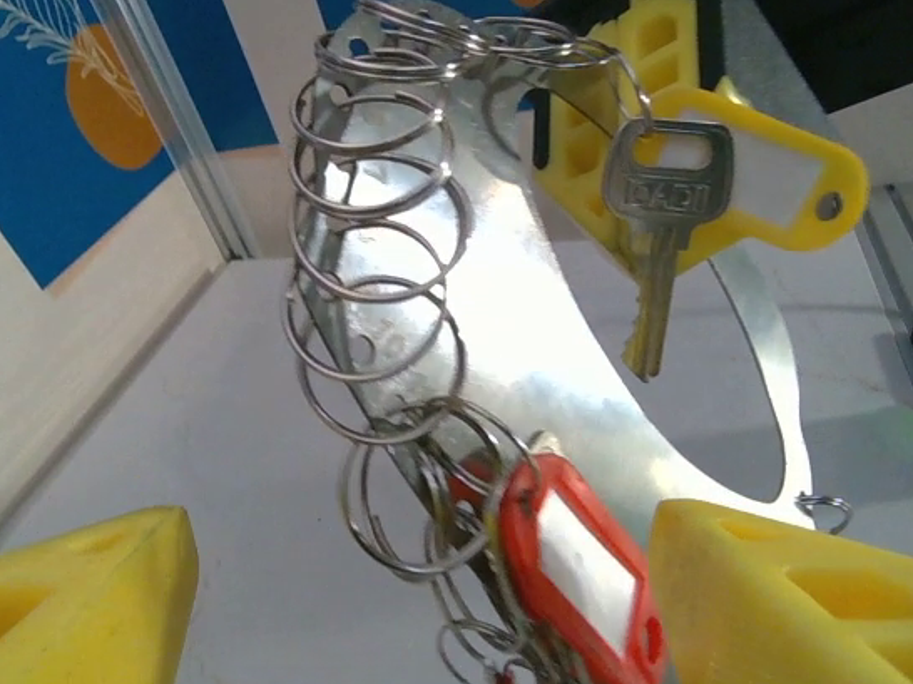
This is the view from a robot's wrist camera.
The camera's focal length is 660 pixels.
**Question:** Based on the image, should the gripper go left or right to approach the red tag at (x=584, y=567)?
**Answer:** Right

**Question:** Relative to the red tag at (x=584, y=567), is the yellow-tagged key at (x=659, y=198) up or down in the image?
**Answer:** Up

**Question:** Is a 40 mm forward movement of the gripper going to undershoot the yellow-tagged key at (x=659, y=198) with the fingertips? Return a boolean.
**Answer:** True

